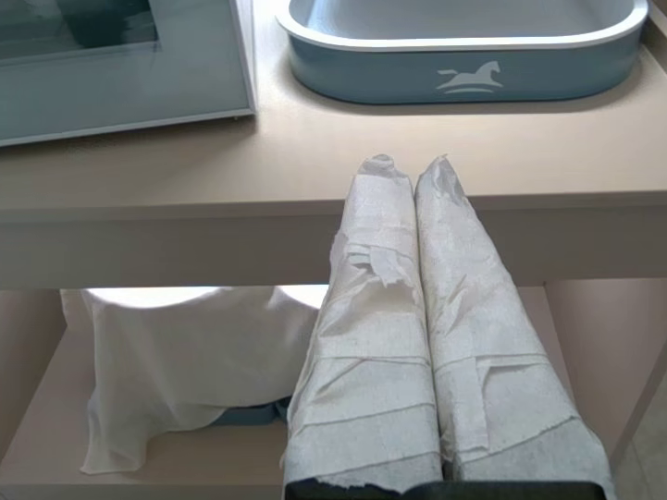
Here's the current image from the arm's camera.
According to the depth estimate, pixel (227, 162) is 48.6 centimeters from the camera.
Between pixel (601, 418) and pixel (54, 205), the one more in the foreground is pixel (54, 205).
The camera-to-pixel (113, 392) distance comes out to 80.0 centimeters.
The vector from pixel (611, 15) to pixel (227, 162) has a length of 40.2 centimeters.
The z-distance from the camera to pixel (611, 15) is 57.1 centimeters.
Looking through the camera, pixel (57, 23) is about 44.7 centimeters away.
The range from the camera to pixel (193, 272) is 51.2 centimeters.
